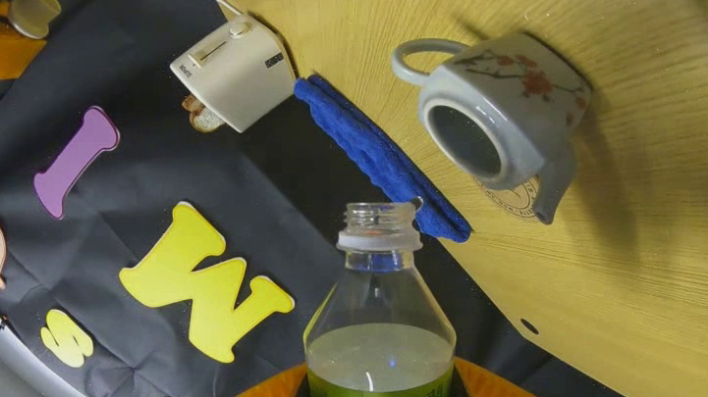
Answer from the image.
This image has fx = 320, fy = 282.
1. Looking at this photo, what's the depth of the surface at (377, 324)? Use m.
The camera sees the surface at (377, 324) at a depth of 0.091 metres.
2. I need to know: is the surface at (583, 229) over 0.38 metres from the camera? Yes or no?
No
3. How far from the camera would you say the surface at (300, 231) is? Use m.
The surface at (300, 231) is at a depth of 0.620 metres.
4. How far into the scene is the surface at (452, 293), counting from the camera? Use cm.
The depth of the surface at (452, 293) is 65.9 centimetres.
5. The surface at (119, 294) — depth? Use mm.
The surface at (119, 294) lies at roughly 578 millimetres from the camera.
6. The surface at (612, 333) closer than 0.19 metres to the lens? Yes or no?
No
